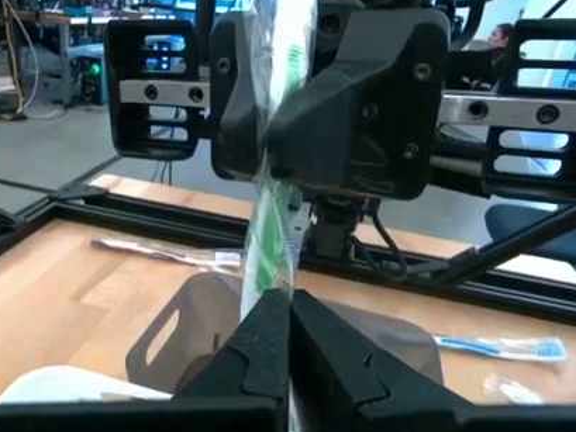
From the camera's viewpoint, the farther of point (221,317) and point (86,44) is point (86,44).
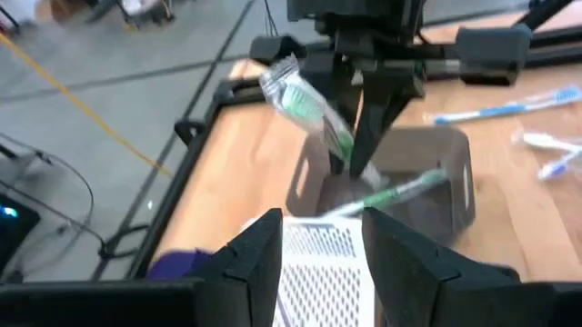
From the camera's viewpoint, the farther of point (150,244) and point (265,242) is point (150,244).
